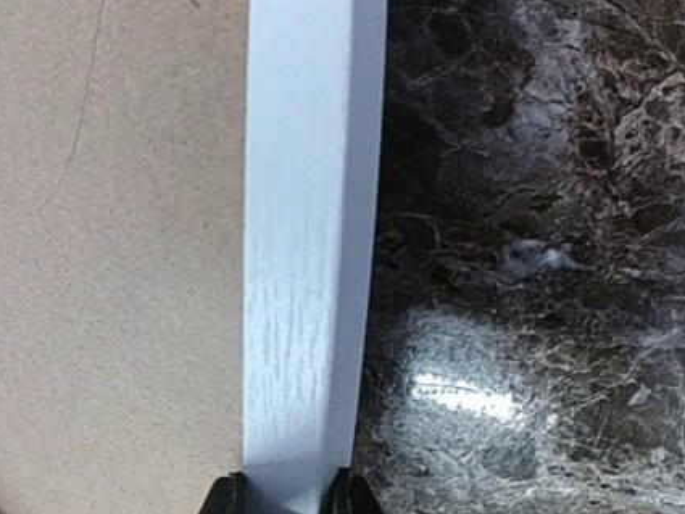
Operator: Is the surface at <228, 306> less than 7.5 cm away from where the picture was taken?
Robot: no
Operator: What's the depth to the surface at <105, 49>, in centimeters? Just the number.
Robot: 13.5
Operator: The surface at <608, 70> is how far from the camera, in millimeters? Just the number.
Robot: 105
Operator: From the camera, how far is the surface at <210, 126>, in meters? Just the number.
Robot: 0.132
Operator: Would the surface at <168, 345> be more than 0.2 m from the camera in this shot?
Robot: no
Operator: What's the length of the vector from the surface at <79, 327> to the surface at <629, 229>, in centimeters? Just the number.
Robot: 16.3
